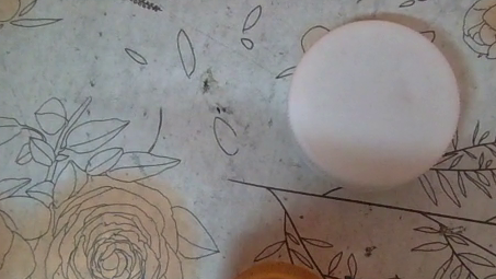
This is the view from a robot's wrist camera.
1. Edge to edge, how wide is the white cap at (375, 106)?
Around 3.8 centimeters across.
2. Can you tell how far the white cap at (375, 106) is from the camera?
The white cap at (375, 106) sits about 9.7 centimeters away.
